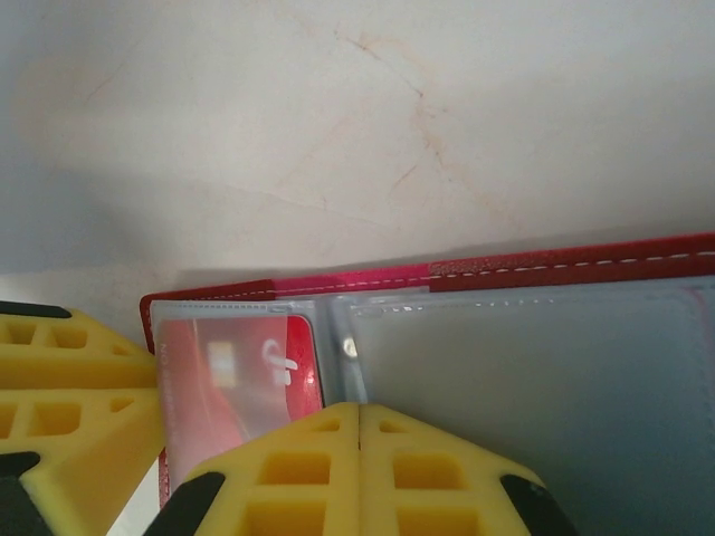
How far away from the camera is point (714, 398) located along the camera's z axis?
0.061m

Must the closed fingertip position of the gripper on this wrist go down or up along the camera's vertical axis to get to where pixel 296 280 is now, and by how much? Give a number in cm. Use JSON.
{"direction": "up", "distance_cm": 3.1}

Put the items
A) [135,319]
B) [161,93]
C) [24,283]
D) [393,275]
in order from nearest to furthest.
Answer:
[393,275] < [161,93] < [135,319] < [24,283]

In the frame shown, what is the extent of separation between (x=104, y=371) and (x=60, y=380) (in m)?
0.011

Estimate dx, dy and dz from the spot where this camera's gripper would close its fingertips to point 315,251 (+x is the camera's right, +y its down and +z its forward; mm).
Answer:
(-11, -37, 8)

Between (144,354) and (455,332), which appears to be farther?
(144,354)

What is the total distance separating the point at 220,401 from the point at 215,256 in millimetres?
39

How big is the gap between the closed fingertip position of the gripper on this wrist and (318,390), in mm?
12

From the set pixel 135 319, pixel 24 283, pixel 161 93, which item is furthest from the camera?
pixel 24 283

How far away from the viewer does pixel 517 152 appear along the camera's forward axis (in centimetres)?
7.5

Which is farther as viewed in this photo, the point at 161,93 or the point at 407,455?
the point at 161,93

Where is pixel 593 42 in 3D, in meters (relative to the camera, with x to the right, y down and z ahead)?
(0.037, -0.035, 0.067)

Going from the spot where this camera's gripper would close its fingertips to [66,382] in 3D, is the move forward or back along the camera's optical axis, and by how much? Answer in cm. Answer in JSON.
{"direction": "forward", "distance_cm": 2.5}

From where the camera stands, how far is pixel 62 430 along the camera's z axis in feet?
0.354

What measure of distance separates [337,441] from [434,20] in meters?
0.077

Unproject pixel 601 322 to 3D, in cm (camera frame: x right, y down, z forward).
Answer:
(3.9, 0.9, 7.0)

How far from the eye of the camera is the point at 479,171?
7.9cm

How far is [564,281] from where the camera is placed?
7.2cm

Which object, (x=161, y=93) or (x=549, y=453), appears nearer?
(x=549, y=453)

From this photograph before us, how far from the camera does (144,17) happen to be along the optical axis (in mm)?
130

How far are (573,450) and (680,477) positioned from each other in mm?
14

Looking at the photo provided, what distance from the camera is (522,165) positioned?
0.245 ft

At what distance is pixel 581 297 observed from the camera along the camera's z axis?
71mm

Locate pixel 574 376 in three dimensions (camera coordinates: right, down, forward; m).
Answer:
(0.036, 0.018, 0.071)

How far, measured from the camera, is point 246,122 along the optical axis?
0.110m

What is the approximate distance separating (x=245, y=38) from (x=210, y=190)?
4.0 centimetres

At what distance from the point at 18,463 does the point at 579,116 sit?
124 millimetres
